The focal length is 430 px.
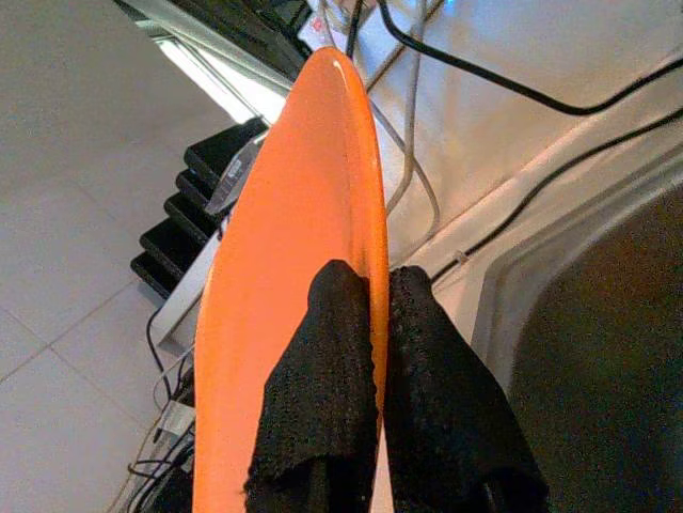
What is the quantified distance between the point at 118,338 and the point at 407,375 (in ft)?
2.71

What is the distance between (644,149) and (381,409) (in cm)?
35.2

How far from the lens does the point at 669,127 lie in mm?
314

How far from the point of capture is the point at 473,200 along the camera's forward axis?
44.3 centimetres

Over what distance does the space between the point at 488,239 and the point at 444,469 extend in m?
0.40

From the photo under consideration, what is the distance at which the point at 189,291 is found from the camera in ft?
2.30

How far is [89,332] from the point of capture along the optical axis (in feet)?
2.44

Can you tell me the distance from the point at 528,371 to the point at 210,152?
0.52 meters

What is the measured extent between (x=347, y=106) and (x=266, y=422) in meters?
0.07

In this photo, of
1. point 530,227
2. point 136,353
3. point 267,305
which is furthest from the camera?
point 136,353

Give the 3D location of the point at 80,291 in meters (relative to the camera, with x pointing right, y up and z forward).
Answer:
(-0.471, -0.070, 0.767)

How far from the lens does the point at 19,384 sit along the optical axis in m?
0.65

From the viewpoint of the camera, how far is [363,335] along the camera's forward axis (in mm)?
72

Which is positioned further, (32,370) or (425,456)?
(32,370)

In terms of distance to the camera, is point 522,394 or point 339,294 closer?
point 339,294

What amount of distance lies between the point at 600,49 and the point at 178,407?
0.68m

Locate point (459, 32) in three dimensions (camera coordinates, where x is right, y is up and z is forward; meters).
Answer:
(0.102, 0.188, 0.361)

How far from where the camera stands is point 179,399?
0.65 meters

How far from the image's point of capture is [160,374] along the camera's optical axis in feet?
2.56

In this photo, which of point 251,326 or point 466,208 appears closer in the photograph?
point 251,326

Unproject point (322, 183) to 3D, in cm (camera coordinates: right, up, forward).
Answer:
(-0.7, 2.7, 16.3)

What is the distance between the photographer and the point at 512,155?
0.40 meters

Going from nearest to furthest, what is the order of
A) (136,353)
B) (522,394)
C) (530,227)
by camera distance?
(522,394), (530,227), (136,353)
